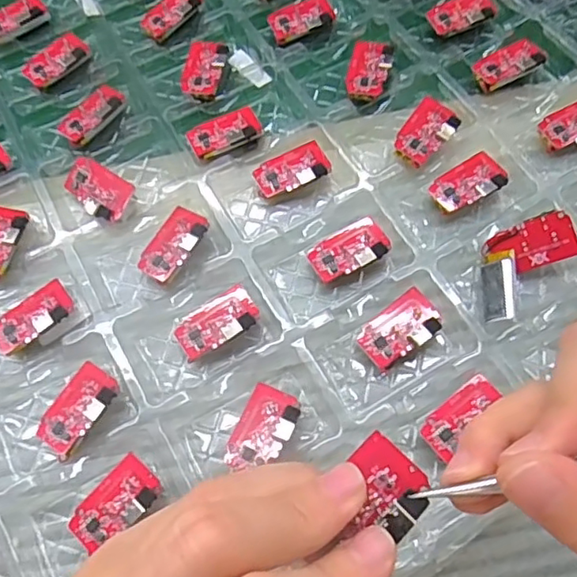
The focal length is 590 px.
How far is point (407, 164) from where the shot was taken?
286mm

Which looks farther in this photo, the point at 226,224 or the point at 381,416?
the point at 226,224

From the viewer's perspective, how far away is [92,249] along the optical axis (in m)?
0.28

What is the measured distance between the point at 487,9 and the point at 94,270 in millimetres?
247

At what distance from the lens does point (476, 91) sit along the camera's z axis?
0.31 meters

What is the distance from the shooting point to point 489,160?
28.1 centimetres

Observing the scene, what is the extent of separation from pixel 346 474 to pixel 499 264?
0.15m

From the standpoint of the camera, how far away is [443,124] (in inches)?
11.36

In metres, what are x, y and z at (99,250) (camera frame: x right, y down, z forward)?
(-0.089, -0.018, 0.281)

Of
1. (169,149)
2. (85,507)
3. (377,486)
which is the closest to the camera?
(377,486)

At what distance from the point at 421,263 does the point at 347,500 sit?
13.7 cm

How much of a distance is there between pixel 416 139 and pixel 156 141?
0.427 feet

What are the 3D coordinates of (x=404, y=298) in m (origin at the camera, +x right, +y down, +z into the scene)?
(0.050, 0.004, 0.259)

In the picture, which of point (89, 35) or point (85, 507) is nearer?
point (85, 507)

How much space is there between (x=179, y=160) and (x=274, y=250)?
0.229ft

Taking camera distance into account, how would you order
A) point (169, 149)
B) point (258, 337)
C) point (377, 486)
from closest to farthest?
1. point (377, 486)
2. point (258, 337)
3. point (169, 149)

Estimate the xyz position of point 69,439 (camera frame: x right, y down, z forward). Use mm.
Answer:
(-88, 61, 240)

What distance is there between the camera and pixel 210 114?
30.6 centimetres

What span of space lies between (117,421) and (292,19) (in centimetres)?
23.0

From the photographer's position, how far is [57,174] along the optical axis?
29.8 centimetres

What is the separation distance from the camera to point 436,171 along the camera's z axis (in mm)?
283

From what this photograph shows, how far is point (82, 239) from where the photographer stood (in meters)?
0.28

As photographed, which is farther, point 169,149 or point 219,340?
point 169,149
